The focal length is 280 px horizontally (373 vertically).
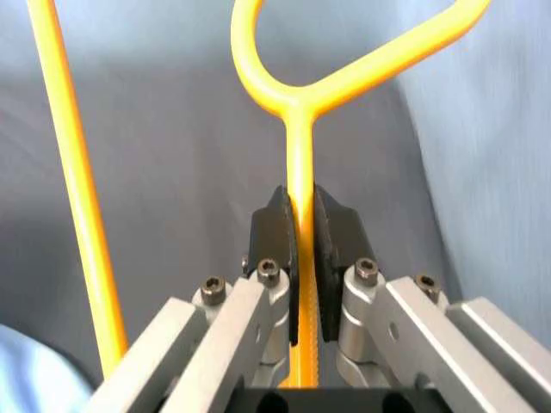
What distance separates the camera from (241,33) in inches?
5.23

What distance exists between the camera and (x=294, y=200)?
12.5 cm

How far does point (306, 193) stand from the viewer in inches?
4.90

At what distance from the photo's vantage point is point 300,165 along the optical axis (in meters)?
0.126

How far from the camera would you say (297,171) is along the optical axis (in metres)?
0.126

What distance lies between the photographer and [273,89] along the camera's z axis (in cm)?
12.9

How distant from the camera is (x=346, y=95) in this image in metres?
0.127

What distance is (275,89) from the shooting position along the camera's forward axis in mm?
129
